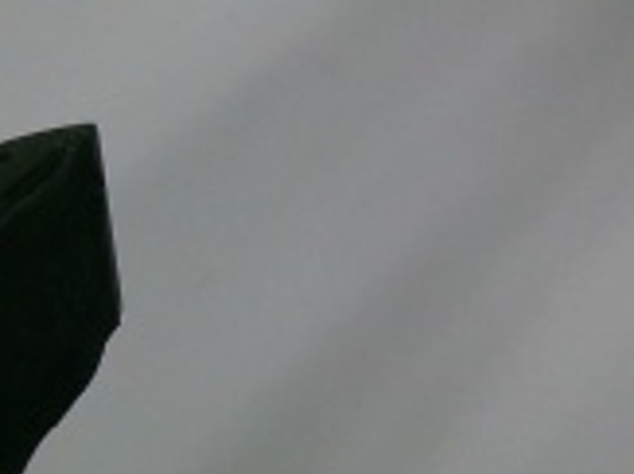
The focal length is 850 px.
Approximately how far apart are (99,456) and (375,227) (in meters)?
0.095

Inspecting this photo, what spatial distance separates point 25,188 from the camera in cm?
8.1

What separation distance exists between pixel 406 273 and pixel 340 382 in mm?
37

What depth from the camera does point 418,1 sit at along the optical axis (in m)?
0.285

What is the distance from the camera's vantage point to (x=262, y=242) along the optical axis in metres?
0.255

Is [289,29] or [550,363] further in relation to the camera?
[289,29]

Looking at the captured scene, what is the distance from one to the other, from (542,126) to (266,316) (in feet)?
0.352

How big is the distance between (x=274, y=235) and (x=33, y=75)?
90 millimetres

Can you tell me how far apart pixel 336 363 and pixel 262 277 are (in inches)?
1.28

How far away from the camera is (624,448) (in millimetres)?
235

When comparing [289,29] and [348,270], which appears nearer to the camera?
[348,270]

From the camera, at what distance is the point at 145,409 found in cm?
23.9

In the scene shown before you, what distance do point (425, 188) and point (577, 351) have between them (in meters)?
0.067

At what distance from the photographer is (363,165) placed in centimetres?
26.4

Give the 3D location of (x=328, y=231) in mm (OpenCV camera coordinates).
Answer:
(4, -2, 256)

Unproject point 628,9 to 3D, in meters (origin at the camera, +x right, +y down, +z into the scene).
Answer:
(0.112, -0.082, 0.286)

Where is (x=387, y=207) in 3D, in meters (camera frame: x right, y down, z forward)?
(0.022, -0.009, 0.259)

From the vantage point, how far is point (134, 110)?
269 millimetres

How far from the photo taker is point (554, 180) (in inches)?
10.35

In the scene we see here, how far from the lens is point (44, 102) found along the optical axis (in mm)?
270

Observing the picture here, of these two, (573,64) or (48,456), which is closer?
(48,456)
